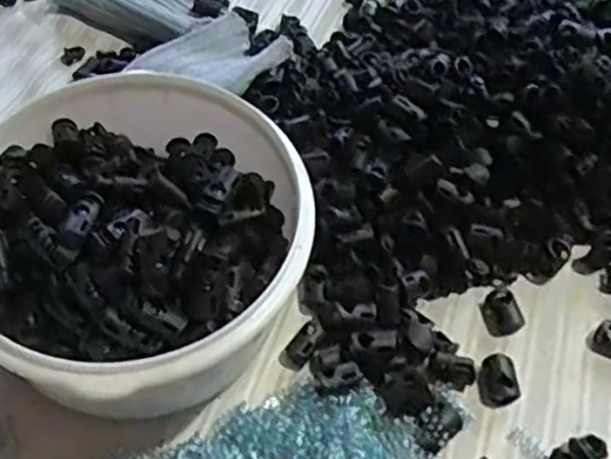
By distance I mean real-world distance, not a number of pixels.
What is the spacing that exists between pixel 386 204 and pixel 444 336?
68 mm

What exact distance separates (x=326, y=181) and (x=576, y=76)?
0.143 metres

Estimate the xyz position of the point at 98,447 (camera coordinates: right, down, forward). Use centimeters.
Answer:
(-9.1, 9.4, 30.6)

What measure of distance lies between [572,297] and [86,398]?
9.61 inches

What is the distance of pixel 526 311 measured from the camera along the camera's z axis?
367 millimetres

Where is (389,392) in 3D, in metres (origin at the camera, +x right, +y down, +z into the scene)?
(0.035, 0.070, 0.322)

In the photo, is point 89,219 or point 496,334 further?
point 496,334

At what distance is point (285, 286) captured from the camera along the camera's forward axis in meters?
0.283

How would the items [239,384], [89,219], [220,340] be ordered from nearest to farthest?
[220,340]
[89,219]
[239,384]

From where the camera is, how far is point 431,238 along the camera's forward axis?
0.365m

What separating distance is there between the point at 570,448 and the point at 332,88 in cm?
21.3

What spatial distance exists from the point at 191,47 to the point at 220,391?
214mm

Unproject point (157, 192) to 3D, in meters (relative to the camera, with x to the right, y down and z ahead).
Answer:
(-0.067, -0.016, 0.310)

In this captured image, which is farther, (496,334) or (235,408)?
(496,334)

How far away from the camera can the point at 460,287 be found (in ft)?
1.213

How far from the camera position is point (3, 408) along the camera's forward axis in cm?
31.1

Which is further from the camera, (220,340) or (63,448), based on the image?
(63,448)

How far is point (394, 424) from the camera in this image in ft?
1.047

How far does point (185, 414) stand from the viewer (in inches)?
12.66

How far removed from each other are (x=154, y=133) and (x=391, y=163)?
12.6 cm

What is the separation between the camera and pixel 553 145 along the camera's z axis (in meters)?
0.382

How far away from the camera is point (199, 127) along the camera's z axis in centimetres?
35.9

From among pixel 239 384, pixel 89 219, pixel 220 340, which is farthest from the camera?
pixel 239 384
